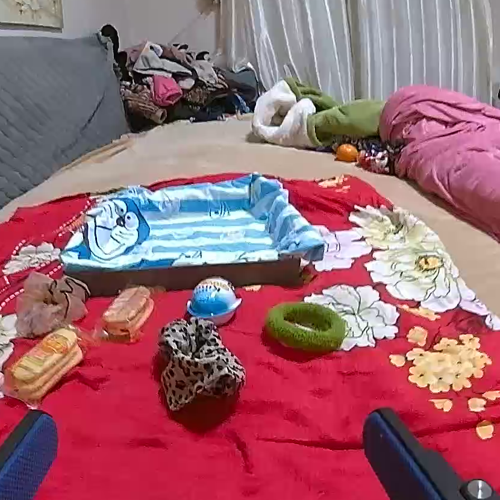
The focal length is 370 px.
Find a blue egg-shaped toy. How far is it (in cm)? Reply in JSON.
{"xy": [214, 300], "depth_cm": 36.5}
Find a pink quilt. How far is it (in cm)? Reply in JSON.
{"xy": [468, 154], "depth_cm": 59.0}
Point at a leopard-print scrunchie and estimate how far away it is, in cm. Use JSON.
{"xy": [201, 366], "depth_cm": 25.4}
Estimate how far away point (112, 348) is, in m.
0.357
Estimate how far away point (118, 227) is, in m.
0.610
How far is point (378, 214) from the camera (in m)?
0.562
